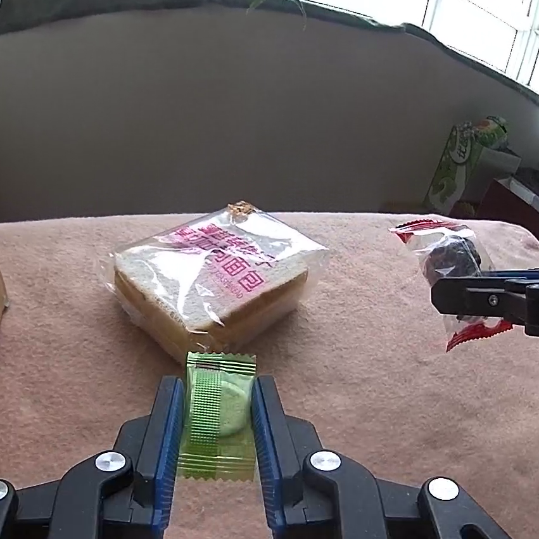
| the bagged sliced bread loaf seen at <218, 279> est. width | 12.0 cm |
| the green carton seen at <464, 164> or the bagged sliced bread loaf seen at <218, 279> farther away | the green carton |
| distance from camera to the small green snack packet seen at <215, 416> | 11.4 cm |
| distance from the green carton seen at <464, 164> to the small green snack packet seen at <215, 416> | 97.1 cm |
